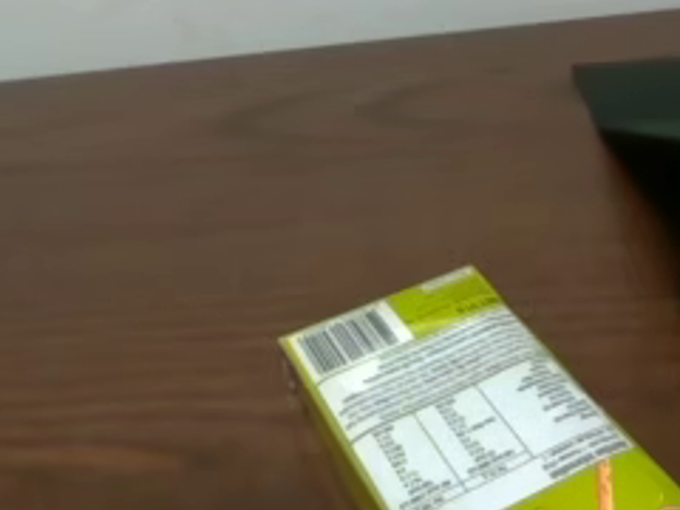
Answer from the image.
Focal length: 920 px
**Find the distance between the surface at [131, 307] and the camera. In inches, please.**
15.8 in.

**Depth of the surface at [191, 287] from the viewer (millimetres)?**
408 mm.

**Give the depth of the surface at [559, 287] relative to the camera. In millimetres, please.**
383 mm.

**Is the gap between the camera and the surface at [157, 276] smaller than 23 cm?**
No.

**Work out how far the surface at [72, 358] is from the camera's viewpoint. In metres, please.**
0.380 m.

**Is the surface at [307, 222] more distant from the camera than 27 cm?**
Yes.

